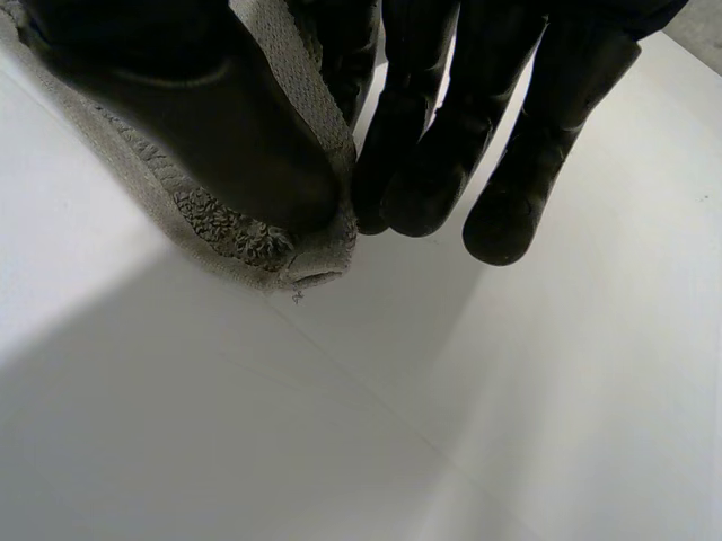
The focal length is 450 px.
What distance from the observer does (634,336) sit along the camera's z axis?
0.174 m

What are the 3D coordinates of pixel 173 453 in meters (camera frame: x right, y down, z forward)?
(-0.041, 0.041, 0.098)

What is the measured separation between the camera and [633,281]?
19.2 centimetres

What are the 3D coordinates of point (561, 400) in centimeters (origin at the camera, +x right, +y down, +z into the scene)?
(6.7, 4.4, 14.5)

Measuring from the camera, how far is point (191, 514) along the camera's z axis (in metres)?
0.093

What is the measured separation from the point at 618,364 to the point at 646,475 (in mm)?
38

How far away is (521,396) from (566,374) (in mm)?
23

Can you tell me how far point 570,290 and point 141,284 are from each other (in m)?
0.152

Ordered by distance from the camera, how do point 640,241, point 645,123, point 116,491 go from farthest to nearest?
point 645,123 → point 640,241 → point 116,491

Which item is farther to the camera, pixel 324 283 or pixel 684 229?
pixel 684 229

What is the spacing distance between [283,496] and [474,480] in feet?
0.172

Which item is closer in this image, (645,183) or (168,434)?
(168,434)

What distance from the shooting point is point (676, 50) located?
446mm

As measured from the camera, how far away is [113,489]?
0.091 m

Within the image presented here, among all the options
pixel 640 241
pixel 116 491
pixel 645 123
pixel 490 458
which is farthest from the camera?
pixel 645 123

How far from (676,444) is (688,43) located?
19.06 inches

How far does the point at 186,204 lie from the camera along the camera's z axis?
0.124 meters

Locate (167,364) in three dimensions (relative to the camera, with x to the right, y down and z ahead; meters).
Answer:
(-0.046, 0.024, 0.106)

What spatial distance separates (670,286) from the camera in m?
0.202

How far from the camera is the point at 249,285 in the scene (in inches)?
4.87

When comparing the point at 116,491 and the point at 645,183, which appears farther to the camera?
the point at 645,183

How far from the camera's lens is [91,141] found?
0.127 meters
